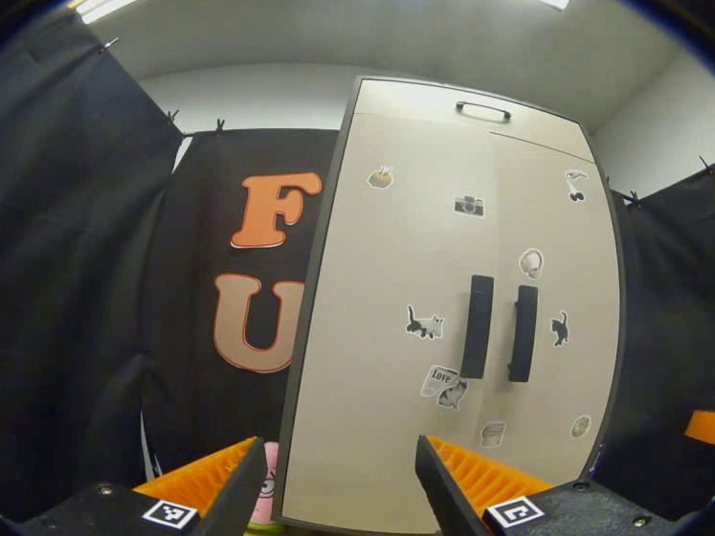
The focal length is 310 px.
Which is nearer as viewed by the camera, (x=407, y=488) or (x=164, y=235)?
(x=407, y=488)

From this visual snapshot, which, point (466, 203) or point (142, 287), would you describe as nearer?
point (466, 203)

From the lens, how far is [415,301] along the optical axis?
0.413 meters

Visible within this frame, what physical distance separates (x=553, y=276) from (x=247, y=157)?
1.093 m

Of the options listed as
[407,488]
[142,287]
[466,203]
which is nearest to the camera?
[407,488]

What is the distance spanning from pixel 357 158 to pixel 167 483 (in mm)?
526

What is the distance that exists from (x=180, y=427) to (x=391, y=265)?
966 mm

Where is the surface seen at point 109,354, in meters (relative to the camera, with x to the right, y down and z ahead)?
(-0.726, 0.270, 0.643)

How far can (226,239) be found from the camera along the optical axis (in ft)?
3.163

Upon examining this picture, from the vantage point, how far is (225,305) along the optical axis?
0.908 metres

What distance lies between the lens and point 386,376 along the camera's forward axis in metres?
0.385

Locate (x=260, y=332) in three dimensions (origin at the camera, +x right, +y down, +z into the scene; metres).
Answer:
(-0.299, 0.224, 0.891)

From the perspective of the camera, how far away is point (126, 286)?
753 millimetres

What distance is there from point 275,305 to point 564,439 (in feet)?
2.786

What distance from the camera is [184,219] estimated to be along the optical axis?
37.72 inches

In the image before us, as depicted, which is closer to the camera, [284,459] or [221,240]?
[284,459]

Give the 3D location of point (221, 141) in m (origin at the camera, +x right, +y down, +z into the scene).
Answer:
(-0.554, -0.615, 1.089)

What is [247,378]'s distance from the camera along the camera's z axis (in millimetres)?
864

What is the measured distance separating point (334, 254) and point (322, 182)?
666mm

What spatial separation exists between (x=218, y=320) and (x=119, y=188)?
1.944 feet

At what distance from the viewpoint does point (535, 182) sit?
18.38 inches

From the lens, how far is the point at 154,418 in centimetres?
74.6

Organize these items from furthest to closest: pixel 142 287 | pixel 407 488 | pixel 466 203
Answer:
pixel 142 287 → pixel 466 203 → pixel 407 488
